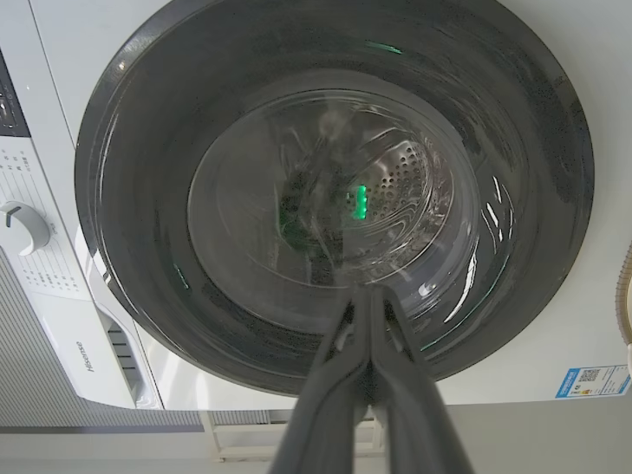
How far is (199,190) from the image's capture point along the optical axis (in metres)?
0.417

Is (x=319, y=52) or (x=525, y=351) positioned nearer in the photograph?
(x=319, y=52)

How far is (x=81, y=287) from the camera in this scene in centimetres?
48.5

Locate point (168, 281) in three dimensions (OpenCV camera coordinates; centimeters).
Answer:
(-14.4, 4.3, 43.9)

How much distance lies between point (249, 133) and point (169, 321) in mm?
206

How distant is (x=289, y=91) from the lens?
365 mm

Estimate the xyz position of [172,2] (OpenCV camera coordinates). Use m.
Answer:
(-0.103, -0.168, 0.313)

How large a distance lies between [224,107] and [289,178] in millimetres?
110

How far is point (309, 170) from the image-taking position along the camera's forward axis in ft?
1.466

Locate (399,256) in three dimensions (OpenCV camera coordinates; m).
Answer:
(0.097, 0.023, 0.500)

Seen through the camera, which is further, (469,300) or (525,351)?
(525,351)

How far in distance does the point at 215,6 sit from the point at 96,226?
216 millimetres

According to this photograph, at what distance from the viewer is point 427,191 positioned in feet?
1.499

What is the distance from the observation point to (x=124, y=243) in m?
0.403

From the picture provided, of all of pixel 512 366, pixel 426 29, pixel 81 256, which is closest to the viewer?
pixel 426 29

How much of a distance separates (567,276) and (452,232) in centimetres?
12.6

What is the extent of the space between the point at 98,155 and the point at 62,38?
9.0 cm

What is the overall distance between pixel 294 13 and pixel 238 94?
0.273 ft

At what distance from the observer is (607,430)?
66.8cm

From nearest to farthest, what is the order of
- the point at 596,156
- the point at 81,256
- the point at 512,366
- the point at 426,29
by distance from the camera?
1. the point at 426,29
2. the point at 596,156
3. the point at 81,256
4. the point at 512,366

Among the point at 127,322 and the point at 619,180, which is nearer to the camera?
the point at 619,180

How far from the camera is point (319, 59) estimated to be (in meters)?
0.329

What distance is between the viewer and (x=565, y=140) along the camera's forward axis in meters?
0.336
